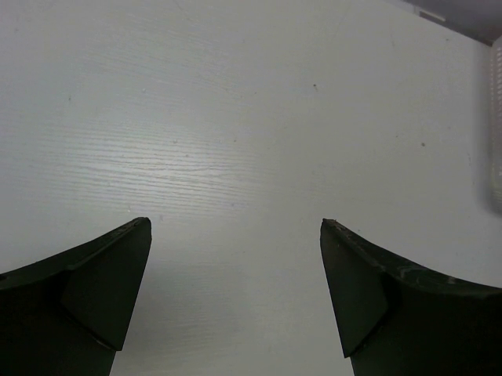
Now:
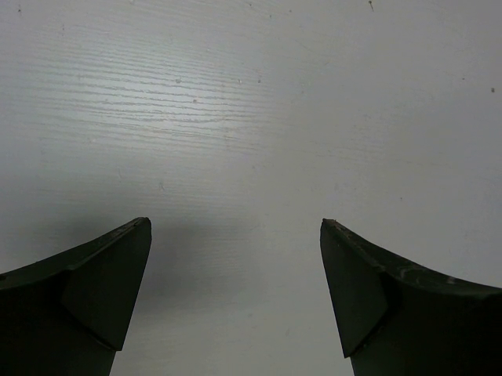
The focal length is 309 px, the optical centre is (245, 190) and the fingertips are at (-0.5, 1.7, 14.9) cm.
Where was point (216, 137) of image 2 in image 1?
[203, 182]
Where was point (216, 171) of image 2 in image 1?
[204, 208]
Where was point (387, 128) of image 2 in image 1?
[340, 174]
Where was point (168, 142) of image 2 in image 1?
[167, 185]
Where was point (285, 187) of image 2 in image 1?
[259, 221]
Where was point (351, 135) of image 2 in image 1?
[311, 180]
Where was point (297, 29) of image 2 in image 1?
[262, 104]
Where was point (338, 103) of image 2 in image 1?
[298, 155]
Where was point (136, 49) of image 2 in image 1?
[145, 121]
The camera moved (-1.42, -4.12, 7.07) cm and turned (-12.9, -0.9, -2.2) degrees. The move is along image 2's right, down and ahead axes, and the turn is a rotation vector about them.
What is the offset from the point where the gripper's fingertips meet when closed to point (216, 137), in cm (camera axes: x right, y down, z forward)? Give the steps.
Match in image 1: (203, 182)
Lens distortion: small
Corrected for the turn = (203, 182) rotated by (12.9, 0.9, 2.2) degrees = (208, 109)
Shift in y = 109 − 137 = -28 px
Pixels from centre = 109 − 190 = -81 px
Depth = (focal length × move down − pixels from centre × move ahead) ÷ shift = (309 × (-4.12) − (-81) × 7.07) ÷ (-28) = (-1273.08 − (-572.67)) ÷ (-28) = -700.41 ÷ (-28) = 25.0 cm
Right of the camera = (x − centre x) × depth ÷ focal length = (216 − 245) × 25.0 ÷ 309 = -2.3 cm
Down from the camera = (y − centre y) × depth ÷ focal length = (137 − 190) × 25.0 ÷ 309 = -4.3 cm
Offset = (right, down, depth) − fingertips = (-2.3, -4.3, 25.0) − (-0.5, 1.7, 14.9) = (-1.8, -6.0, 10.1) cm
Would closing now pinch that exact spot? no
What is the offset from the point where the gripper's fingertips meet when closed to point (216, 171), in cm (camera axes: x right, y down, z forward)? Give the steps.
Match in image 1: (204, 208)
Lens distortion: small
Corrected for the turn = (204, 208) rotated by (12.9, 0.9, 2.2) degrees = (209, 136)
Shift in y = 136 − 171 = -35 px
Pixels from centre = 136 − 190 = -54 px
Depth = (focal length × move down − pixels from centre × move ahead) ÷ shift = (309 × (-4.12) − (-54) × 7.07) ÷ (-35) = (-1273.08 − (-381.78)) ÷ (-35) = -891.3 ÷ (-35) = 25.5 cm
Right of the camera = (x − centre x) × depth ÷ focal length = (216 − 245) × 25.5 ÷ 309 = -2.4 cm
Down from the camera = (y − centre y) × depth ÷ focal length = (171 − 190) × 25.5 ÷ 309 = -1.6 cm
Offset = (right, down, depth) − fingertips = (-2.4, -1.6, 25.5) − (-0.5, 1.7, 14.9) = (-1.9, -3.3, 10.6) cm
Would closing now pinch that exact spot? no
